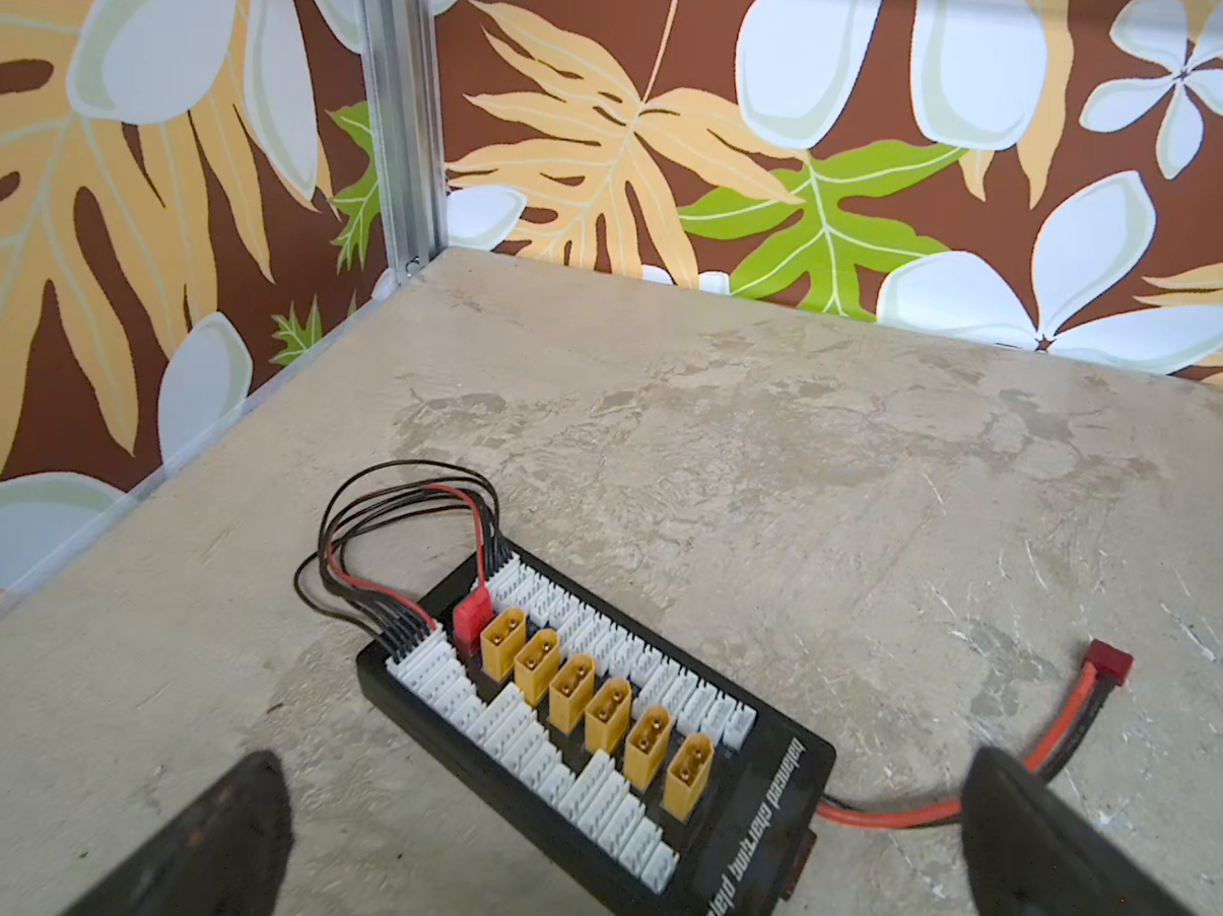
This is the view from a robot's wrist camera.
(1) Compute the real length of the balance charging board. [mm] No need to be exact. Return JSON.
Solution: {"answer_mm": 138}
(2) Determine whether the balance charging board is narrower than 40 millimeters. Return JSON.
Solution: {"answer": false}
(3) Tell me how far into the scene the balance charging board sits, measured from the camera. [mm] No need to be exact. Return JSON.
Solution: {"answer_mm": 200}
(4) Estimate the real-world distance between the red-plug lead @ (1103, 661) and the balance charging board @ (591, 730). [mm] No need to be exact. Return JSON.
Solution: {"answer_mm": 189}
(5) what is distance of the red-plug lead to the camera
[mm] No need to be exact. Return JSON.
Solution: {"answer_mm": 248}
